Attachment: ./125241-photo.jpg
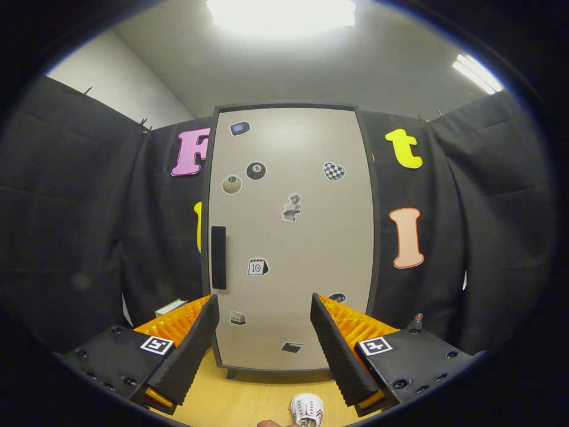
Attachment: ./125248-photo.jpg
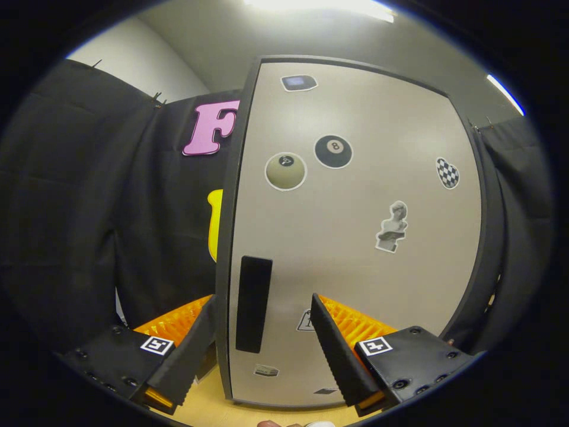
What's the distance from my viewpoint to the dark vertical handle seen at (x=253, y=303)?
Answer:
Around 194 mm.
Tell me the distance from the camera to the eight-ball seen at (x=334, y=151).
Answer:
Around 207 mm.
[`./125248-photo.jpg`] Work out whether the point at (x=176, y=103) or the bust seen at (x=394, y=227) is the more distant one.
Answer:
The point at (x=176, y=103).
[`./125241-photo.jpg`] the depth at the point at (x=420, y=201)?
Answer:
Around 787 mm.
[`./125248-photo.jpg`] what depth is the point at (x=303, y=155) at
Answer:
Around 209 mm.
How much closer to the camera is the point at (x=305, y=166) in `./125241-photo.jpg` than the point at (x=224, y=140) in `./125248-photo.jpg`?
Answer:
308 mm.
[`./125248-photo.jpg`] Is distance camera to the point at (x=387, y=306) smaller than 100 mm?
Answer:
Nope.
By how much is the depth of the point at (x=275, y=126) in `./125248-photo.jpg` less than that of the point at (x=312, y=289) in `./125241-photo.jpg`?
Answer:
159 mm.
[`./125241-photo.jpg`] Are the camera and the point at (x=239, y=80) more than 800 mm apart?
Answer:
Yep.
